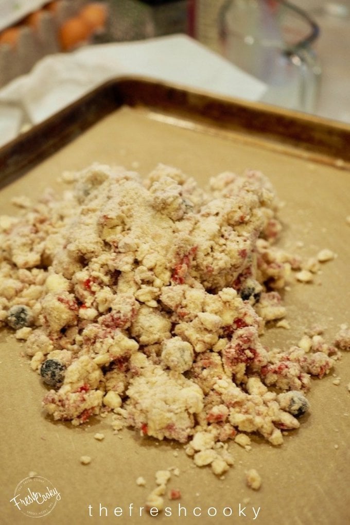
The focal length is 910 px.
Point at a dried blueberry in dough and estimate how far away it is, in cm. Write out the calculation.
Pixel: (294, 402)
Endpoints: (278, 395), (308, 409)
Apparent size = √((308 - 278)² + (409 - 395)²) = 33 px
Actual size ≈ 1.5 cm
Distance from the camera = focal length × actual size / apparent size = 910 × 1.5 / 33 = 41.4 cm
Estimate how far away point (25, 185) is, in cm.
54.8
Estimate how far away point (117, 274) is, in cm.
43.7
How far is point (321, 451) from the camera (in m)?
0.40
